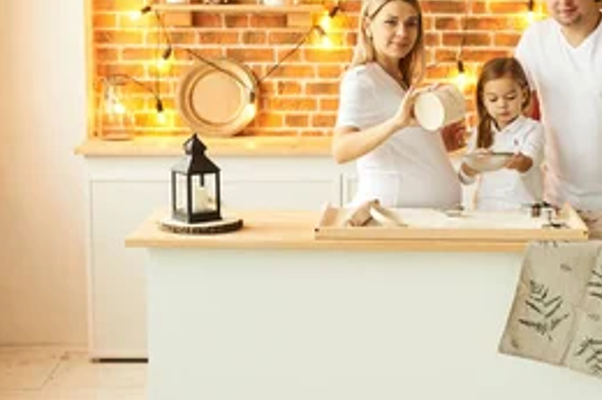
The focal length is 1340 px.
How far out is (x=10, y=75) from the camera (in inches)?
229

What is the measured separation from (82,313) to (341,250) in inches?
103

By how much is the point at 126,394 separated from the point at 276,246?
1918 millimetres

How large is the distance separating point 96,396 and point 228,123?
1.32 metres

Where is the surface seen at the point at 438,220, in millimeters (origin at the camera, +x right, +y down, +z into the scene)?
(374, 57, 3643)

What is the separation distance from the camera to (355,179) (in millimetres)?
5486

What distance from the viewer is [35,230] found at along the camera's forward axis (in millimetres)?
5908

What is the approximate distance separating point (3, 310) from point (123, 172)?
2.93 feet

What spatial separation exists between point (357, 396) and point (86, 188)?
2285mm

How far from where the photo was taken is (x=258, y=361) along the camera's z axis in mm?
3680

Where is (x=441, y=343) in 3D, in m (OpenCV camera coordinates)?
(0.38, 0.39, 3.63)

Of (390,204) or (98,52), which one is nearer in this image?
(390,204)

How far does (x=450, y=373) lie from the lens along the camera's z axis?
3.64m

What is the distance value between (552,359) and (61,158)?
2.90 metres

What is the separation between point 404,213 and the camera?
373 cm

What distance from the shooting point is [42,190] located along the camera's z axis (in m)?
5.87

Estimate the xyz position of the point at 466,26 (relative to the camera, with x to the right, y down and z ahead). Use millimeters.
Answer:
(722, -759, 5818)

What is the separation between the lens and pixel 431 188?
3938 millimetres

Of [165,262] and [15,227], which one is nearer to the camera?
[165,262]

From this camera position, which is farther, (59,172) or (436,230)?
(59,172)

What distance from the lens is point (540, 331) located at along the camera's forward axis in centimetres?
354
